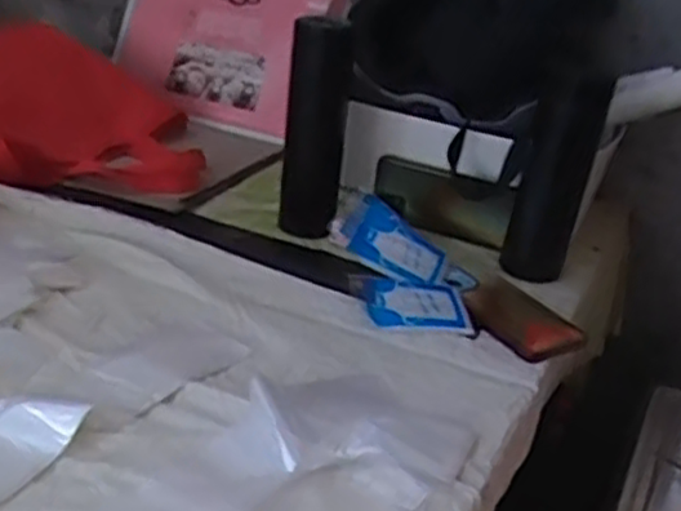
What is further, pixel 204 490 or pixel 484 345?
pixel 484 345

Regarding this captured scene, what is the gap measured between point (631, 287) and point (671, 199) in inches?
4.46

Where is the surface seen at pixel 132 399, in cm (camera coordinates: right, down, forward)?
(-15.5, 10.7, 62.5)

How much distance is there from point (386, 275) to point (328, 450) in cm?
23.8

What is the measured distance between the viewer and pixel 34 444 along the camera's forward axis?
558 mm

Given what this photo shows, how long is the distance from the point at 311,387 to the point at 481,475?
0.141 meters

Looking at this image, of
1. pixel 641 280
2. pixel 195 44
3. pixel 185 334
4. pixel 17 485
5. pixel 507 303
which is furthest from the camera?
pixel 195 44

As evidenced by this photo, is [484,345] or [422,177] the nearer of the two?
[484,345]

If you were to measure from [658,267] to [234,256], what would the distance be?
0.504 meters

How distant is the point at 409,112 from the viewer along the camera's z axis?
2.879ft

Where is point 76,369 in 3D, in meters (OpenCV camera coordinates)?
(-0.203, 0.088, 0.644)

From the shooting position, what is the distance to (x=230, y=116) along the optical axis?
1.089 meters

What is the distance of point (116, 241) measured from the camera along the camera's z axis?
79.8 cm

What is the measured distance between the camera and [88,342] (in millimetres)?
680

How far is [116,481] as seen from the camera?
55.3 cm

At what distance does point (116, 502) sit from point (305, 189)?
0.418 m

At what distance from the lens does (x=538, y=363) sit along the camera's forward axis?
73.8cm

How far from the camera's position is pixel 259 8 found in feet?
3.570

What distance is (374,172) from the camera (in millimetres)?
911

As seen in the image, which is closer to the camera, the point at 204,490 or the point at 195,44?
the point at 204,490

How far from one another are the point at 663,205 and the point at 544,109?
23.9 centimetres

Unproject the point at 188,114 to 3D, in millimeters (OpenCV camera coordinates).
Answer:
(-196, -182, 1089)

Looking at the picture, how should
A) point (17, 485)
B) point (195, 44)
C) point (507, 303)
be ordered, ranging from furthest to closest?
1. point (195, 44)
2. point (507, 303)
3. point (17, 485)
